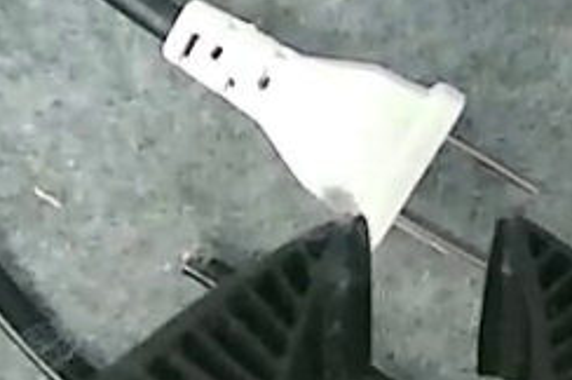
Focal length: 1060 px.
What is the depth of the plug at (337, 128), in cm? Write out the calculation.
True size ~ 1.9 cm
Endpoints: (298, 176), (388, 68)
Apparent size = sqrt((388 - 298)**2 + (176 - 68)**2) = 141 px
Distance = focal length * true size / apparent size = 1060 * 1.9 / 141 = 14.3 cm
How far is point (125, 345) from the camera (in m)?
0.156
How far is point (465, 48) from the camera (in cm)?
15.3
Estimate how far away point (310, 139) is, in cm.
14.3
